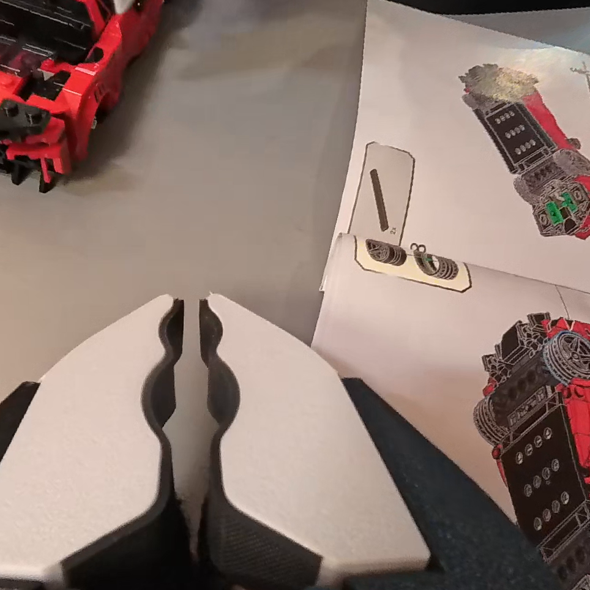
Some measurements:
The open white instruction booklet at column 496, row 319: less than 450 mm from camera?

Yep.

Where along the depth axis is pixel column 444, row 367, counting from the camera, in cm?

17.8 cm.

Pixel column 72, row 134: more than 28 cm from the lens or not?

Nope.

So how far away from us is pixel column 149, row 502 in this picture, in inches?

2.6 in.

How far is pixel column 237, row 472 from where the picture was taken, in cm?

7.4 cm.

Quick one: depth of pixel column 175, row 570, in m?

0.136 m.

